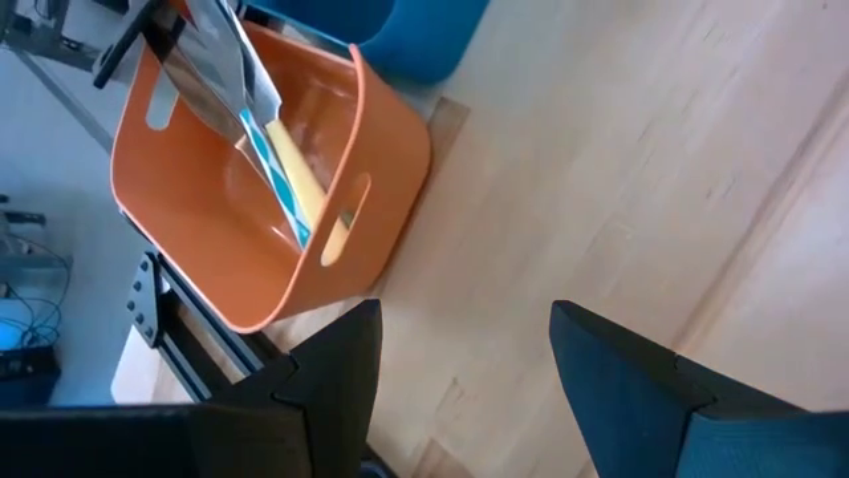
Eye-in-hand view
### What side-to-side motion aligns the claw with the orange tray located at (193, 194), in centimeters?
From here, 18.7 cm left.

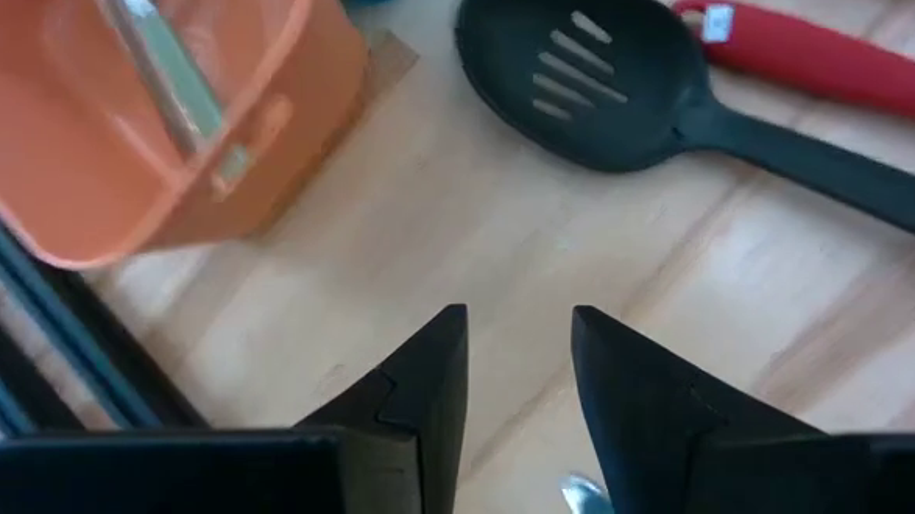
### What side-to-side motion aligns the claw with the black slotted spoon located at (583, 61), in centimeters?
From here, 3.4 cm right.

